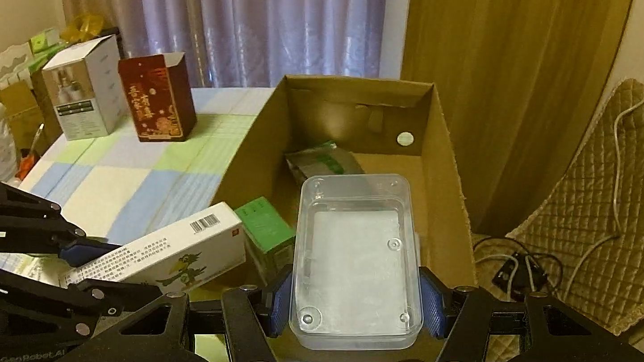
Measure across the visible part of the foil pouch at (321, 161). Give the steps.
True size ≈ 9.0 cm
Endpoints: (289, 168), (353, 156)
Size in pixels = √((353 - 289)² + (168 - 156)²) = 65 px
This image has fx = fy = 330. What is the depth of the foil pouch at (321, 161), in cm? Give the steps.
Depth = focal length · true size / size in pixels = 330 · 9.0 / 65 = 45.7 cm
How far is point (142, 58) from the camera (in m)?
0.41
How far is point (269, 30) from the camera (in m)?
1.38
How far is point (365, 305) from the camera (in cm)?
11.9
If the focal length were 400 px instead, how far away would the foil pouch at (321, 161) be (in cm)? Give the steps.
Depth = focal length · true size / size in pixels = 400 · 9.0 / 65 = 55.4 cm
